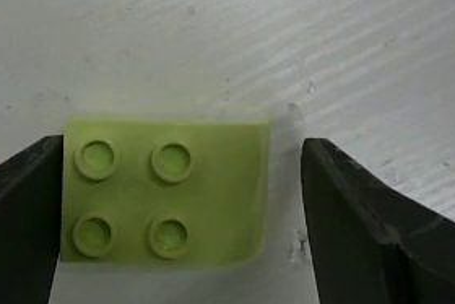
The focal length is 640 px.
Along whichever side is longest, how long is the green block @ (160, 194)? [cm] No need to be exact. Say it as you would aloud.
Four centimetres
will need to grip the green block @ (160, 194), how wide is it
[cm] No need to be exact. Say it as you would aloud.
Three centimetres
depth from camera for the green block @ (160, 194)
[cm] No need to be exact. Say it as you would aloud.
Fourteen centimetres
